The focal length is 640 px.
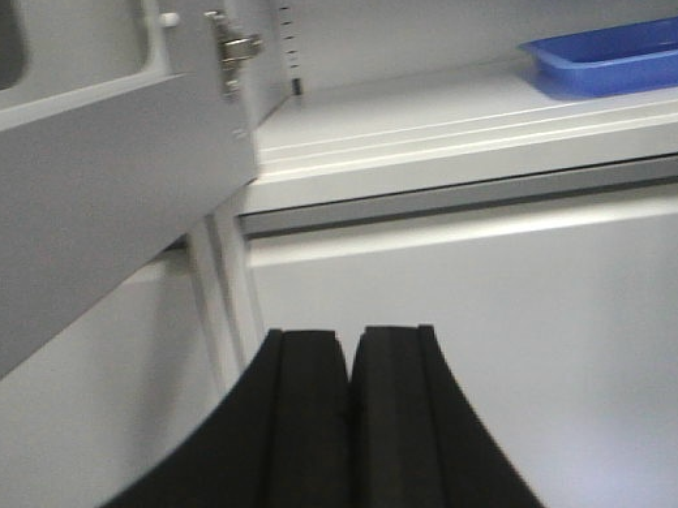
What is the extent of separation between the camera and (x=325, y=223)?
21.00 inches

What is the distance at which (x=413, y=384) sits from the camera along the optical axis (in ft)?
0.31

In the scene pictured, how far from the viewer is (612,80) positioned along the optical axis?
0.55m

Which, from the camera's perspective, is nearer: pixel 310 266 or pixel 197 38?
pixel 197 38

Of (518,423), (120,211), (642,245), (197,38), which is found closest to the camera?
(120,211)

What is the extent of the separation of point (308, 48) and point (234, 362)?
514 mm

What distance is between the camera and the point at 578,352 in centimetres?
55.0

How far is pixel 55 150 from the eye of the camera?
10.65 inches

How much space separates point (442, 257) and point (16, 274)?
34.9 cm

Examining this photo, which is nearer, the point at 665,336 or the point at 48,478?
the point at 665,336

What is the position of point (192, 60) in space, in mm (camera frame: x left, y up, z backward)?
(97, 128, -418)

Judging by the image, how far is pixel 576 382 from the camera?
56.1cm

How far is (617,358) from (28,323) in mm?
467

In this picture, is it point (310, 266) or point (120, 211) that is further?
point (310, 266)

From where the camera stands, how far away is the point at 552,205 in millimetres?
516

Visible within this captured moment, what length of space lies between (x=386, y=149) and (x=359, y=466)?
0.46m

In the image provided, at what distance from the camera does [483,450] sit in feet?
0.27

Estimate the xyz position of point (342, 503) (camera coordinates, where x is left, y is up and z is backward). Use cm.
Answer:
(0.0, -2.8, -7.4)

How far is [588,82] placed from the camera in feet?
1.82

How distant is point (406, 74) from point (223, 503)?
889 mm

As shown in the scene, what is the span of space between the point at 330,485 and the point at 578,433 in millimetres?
561

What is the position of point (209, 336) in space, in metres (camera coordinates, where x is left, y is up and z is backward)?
(0.111, -0.070, -0.559)

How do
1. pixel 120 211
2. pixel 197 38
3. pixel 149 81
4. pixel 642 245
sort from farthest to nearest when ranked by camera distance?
pixel 642 245 > pixel 197 38 > pixel 149 81 > pixel 120 211
